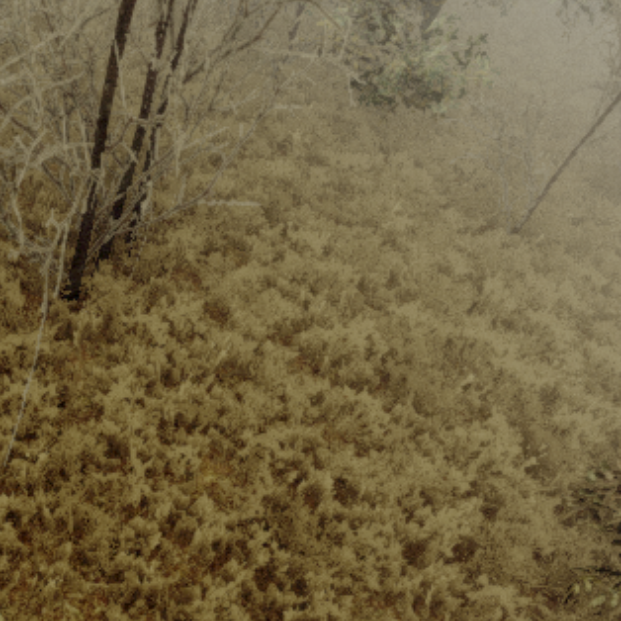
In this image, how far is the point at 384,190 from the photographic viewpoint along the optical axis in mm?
10749

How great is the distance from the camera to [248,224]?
9.04 meters

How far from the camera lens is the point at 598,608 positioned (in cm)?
654

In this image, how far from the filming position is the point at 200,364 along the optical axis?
6788mm

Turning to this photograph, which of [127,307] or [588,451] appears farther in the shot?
[588,451]

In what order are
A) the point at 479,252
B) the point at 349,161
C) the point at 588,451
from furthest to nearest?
the point at 349,161
the point at 479,252
the point at 588,451

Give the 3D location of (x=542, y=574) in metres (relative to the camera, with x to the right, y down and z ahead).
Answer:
(2.11, 2.50, 6.72)

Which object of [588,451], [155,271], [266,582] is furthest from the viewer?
[588,451]

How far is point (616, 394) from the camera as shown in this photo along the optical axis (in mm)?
9517

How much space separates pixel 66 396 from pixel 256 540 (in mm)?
2279

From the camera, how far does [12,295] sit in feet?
19.7

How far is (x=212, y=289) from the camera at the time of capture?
7723mm

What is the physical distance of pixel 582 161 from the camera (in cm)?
1572

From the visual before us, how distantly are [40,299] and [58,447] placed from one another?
7.09 ft

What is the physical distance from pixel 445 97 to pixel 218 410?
23.8ft

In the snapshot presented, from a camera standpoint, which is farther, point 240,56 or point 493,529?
point 240,56

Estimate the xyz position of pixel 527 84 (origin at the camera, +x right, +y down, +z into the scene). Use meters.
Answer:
(5.27, -5.75, 17.22)

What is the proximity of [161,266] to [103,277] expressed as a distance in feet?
3.71

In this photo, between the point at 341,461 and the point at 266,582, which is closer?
the point at 266,582

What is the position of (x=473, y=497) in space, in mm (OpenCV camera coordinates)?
(1519, 1825, 6759)

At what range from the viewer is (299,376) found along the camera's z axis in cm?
717

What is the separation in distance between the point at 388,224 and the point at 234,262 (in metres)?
2.63

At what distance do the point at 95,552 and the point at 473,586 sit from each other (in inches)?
142
